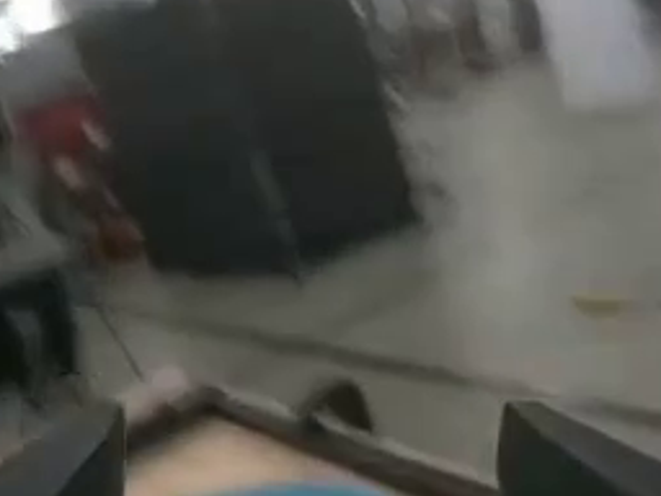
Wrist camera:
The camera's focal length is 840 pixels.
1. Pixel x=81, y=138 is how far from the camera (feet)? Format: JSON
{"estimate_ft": 15.0}
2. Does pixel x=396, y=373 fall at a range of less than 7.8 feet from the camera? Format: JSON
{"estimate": false}
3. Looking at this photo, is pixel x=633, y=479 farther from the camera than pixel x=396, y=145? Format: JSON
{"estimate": false}
